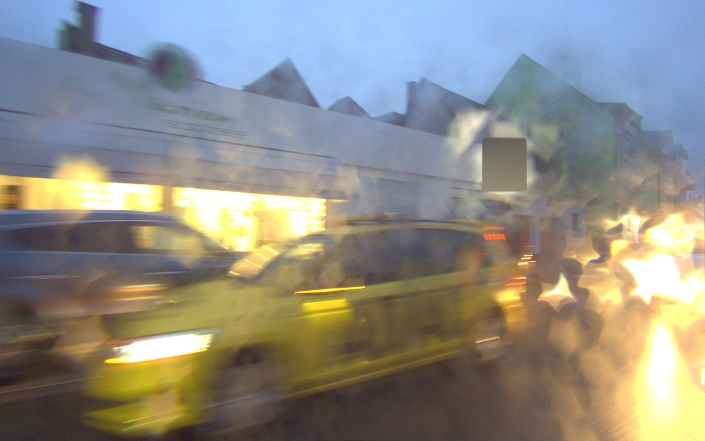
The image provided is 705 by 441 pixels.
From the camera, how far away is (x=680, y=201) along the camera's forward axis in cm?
4305

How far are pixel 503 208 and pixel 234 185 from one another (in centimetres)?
580

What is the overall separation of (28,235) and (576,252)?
72.9 feet

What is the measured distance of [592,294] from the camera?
883cm

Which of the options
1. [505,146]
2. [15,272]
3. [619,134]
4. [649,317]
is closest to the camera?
[15,272]

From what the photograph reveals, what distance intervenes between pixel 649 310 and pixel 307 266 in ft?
27.5

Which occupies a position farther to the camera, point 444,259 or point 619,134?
point 619,134

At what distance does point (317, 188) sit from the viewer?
9.29 m

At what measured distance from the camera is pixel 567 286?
9.19m

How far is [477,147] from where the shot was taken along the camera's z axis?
556 inches

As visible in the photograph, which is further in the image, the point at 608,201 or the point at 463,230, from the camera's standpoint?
the point at 608,201

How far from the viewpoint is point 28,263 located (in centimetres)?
370

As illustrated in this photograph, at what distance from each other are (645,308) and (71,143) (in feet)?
39.3

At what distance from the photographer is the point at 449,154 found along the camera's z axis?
1330 cm

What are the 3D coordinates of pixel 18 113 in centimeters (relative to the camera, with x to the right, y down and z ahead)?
(-658, -207, 707)

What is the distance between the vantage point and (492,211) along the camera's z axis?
178 inches

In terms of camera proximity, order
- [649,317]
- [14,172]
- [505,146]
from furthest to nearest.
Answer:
[505,146] → [649,317] → [14,172]

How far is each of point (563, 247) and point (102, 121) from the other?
70.0 feet

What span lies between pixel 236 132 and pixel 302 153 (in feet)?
6.09

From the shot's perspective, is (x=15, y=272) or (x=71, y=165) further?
(x=71, y=165)

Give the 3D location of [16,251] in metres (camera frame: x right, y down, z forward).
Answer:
(-3.46, 0.28, 3.69)

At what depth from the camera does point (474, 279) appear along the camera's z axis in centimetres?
404

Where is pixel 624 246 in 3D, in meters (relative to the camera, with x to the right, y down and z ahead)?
(17.81, 1.49, 23.92)
